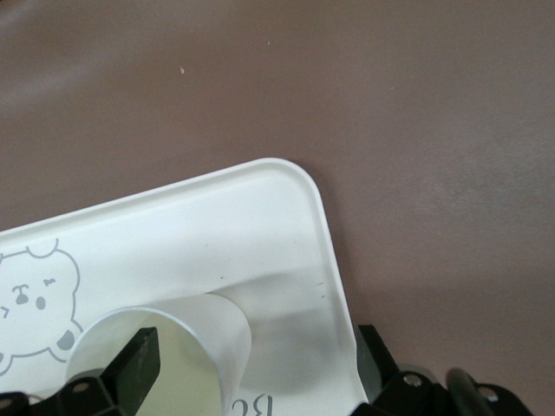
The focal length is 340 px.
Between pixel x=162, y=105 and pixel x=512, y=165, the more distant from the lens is pixel x=162, y=105.
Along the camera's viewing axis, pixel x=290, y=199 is 21.9 centimetres out.
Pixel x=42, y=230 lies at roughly 25.1 centimetres from the camera.
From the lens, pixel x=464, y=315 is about 20.0 centimetres away.
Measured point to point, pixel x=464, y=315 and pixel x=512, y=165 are 9.5 centimetres apart.
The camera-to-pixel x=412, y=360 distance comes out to 20.4 centimetres.
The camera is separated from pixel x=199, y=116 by 23.7 centimetres.
